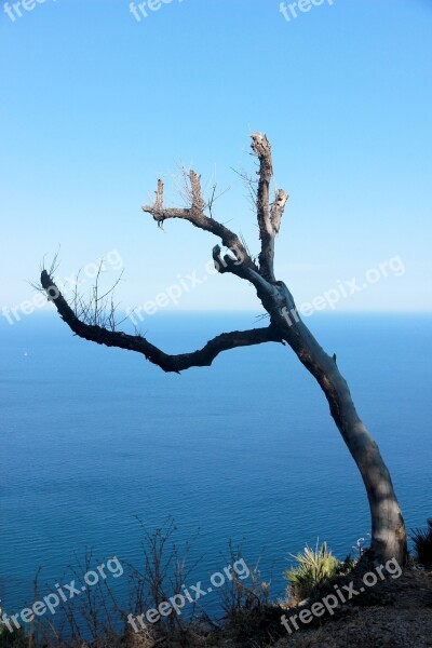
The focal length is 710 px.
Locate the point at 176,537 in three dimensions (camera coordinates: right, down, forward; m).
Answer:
(-1.40, 7.56, 25.06)

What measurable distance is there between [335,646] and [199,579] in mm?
14825

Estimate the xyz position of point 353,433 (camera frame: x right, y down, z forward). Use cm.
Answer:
(143, 114, 734)

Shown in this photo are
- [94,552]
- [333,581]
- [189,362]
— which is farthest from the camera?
[94,552]

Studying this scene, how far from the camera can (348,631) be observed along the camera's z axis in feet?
17.9

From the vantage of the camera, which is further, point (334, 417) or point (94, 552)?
point (94, 552)

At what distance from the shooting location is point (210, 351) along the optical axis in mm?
7867

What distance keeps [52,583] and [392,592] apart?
51.2 ft

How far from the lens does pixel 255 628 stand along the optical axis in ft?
19.7

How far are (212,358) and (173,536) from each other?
62.8 ft

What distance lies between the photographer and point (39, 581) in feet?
67.9

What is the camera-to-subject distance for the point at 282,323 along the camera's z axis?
25.1ft

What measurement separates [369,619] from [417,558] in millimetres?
2505

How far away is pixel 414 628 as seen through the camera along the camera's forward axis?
5328mm

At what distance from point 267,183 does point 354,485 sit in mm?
28693

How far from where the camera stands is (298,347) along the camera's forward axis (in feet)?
25.1

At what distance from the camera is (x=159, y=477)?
35.7m

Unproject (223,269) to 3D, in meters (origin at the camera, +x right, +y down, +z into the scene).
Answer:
(0.08, -0.61, 7.88)

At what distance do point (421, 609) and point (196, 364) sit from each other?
132 inches

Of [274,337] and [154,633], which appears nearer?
[154,633]

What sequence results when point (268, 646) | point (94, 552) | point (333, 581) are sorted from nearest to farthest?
point (268, 646)
point (333, 581)
point (94, 552)

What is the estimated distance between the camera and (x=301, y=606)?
629cm

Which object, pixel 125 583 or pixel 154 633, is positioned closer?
pixel 154 633
